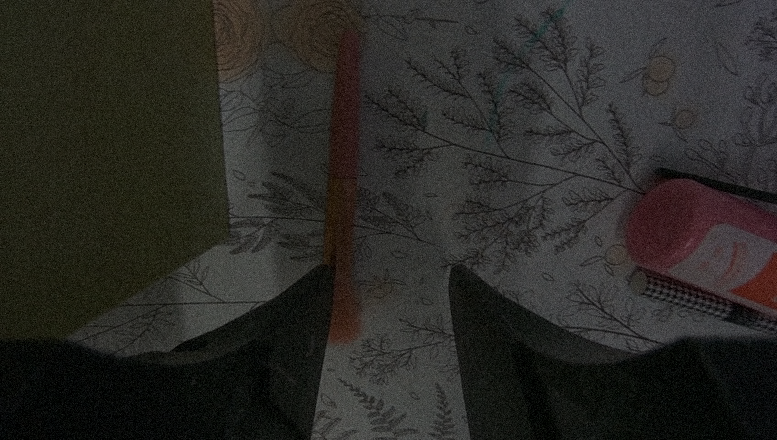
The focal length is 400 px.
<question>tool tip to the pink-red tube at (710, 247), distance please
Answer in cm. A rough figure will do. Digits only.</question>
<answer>10</answer>
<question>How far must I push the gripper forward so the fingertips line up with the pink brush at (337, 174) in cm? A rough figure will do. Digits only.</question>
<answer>3</answer>
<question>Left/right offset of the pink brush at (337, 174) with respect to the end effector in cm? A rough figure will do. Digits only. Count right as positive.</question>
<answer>-2</answer>
